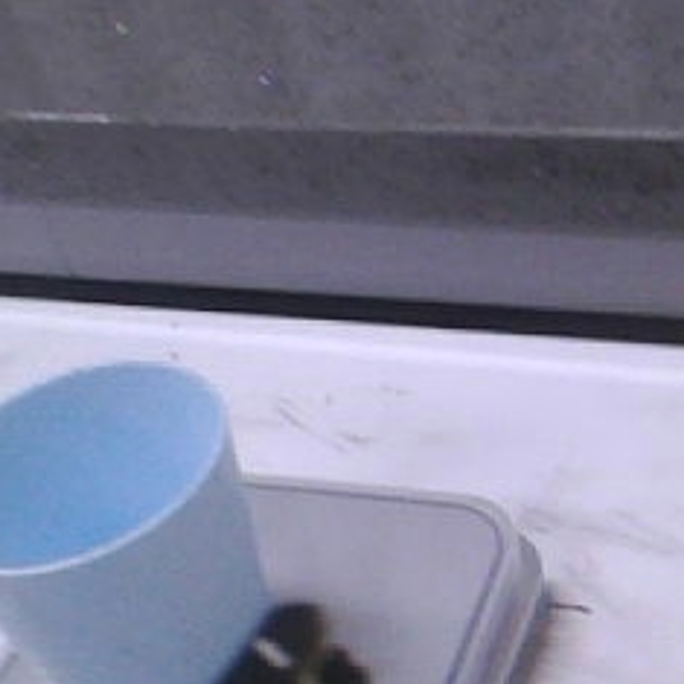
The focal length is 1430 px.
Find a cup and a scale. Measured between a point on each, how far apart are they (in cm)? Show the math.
Cup: at (88, 507), depth ~ 38.2 cm
Scale: at (426, 586), depth ~ 41.1 cm
Gap in the image plane ~ 9.2 cm
Depth gap = 41.1 - 38.2 = 2.9 cm
Total distance = sqrt(gap in the image plane**2 + depth gap**2) = sqrt(9.2**2 + 2.9**2) = 9.6 cm
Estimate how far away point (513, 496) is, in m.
0.50
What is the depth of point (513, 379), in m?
0.55
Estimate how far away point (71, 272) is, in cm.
64.9
